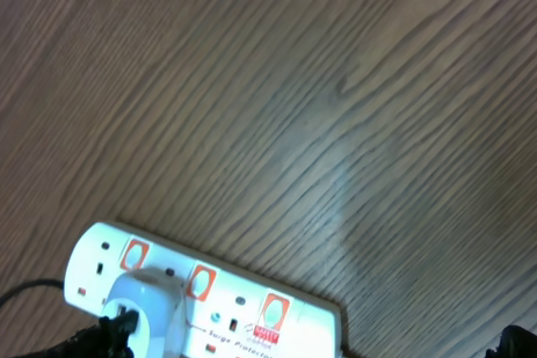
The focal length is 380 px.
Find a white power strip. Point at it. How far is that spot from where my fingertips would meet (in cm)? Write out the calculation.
Where the fingertips would meet: pixel (316, 344), depth ≈ 9.5 cm
White power strip: pixel (265, 328), depth ≈ 24.0 cm
Ahead = object depth - fingertip depth = 24.0 - 9.5 = 14.5 cm
Right of the fingertips ≈ -3.3 cm
Down from the fingertips ≈ 4.3 cm
Distance = √(ahead² + right² + down²) = √(14.5² + (-3.3)² + 4.3²) = 15.5 cm
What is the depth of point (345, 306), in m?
0.255
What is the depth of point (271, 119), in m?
0.260
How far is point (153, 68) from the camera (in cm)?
27.8
